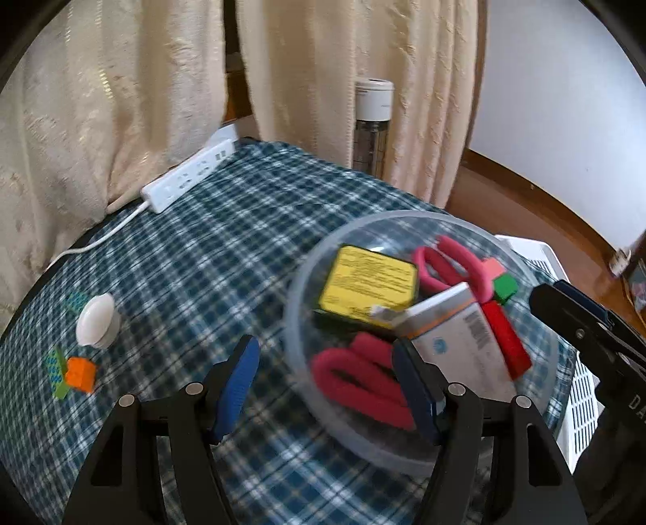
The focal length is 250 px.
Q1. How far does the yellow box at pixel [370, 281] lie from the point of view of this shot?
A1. Approx. 0.172 meters

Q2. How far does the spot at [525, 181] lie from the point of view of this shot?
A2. Approx. 1.634 meters

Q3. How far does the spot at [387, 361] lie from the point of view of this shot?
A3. Approx. 0.144 meters

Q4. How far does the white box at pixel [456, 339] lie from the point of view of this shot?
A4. Approx. 0.134 meters

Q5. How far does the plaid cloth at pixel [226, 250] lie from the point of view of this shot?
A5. Approx. 0.249 meters

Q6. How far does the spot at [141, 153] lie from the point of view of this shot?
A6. Approx. 0.305 meters

